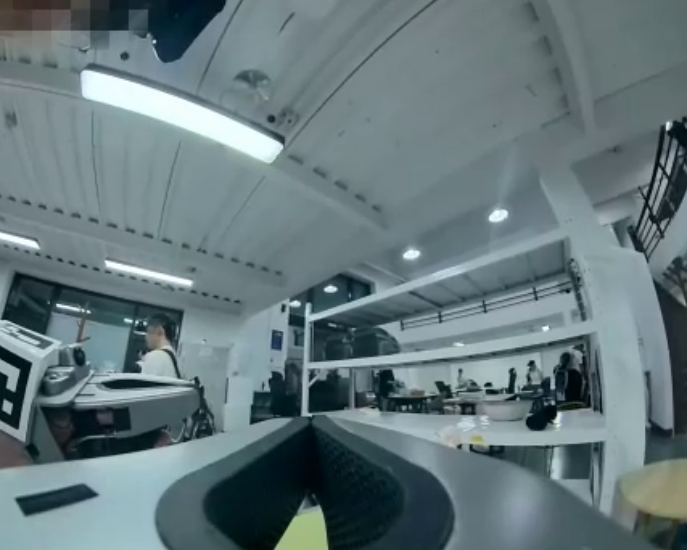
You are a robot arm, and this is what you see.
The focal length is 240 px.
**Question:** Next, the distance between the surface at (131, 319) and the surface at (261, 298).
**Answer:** Approximately 2736 mm.

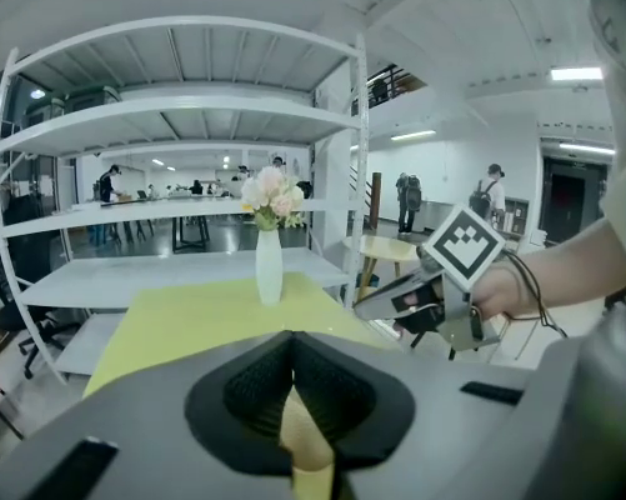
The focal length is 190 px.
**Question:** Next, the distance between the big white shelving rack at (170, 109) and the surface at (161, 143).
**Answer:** Approximately 610 mm.

